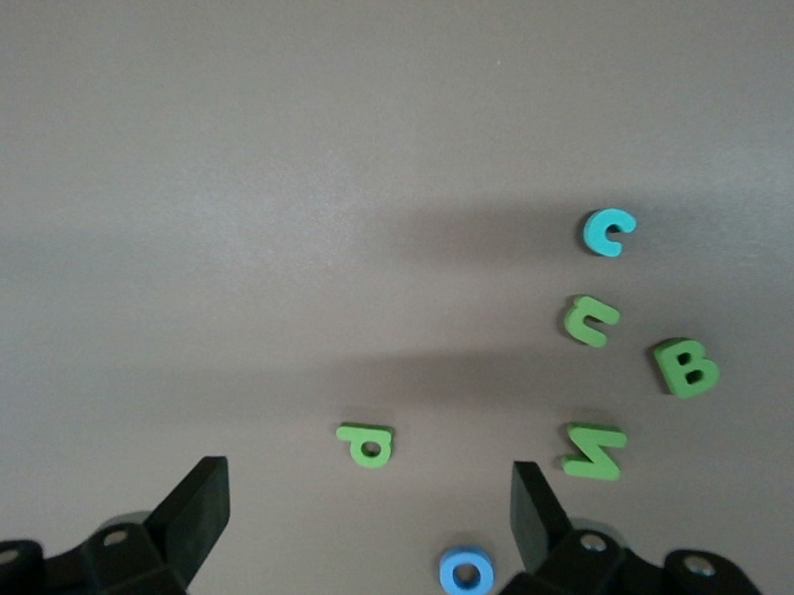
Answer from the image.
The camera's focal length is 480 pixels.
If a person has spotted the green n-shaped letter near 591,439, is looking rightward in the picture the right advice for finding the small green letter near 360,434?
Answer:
no
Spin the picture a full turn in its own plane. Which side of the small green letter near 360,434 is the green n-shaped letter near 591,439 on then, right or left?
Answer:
right
